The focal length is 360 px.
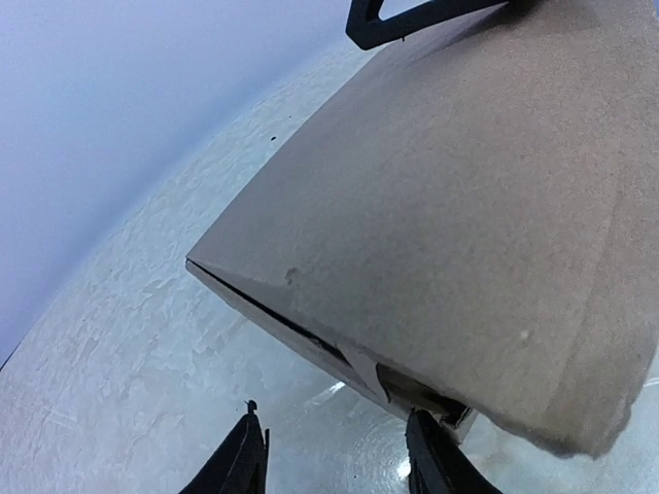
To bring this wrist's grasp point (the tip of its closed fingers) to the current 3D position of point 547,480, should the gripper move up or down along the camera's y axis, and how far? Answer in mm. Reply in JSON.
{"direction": "down", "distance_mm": 53}

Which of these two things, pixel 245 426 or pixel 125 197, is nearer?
pixel 245 426

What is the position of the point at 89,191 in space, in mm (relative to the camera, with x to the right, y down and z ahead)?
(-364, -84, 461)

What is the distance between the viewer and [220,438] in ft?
0.67

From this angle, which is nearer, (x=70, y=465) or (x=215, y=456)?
(x=215, y=456)

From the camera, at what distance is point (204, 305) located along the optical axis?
0.942 ft

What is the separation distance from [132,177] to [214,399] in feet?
1.34

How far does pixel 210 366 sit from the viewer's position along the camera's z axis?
24.5 centimetres

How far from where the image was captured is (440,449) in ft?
0.23

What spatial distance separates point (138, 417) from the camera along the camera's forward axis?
9.56 inches

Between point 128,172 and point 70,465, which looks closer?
point 70,465

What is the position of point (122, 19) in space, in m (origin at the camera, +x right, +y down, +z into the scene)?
(-0.286, -0.313, 0.372)

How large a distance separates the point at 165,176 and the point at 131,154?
0.219 ft

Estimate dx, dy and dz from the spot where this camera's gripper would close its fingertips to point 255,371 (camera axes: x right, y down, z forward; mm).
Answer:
(-51, 30, 133)

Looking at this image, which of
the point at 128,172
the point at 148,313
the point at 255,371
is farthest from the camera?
the point at 128,172

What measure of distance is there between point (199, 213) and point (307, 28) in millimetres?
374

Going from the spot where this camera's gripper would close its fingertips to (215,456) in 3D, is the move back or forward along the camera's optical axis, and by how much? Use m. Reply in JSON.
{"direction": "back", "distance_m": 0.024}

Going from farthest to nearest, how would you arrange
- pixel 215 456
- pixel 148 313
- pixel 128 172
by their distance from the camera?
pixel 128 172, pixel 148 313, pixel 215 456

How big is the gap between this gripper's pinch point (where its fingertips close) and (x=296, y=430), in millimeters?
111

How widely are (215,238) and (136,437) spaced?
0.18m

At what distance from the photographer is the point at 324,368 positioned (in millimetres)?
201

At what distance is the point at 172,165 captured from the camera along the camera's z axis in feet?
1.71

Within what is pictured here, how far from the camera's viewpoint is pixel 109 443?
9.36 inches

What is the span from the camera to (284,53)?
531mm

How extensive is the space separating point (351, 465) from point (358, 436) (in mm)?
16

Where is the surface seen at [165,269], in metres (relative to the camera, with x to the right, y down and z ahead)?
(-0.169, 0.022, 0.346)

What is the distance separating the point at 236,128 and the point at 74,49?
0.879ft
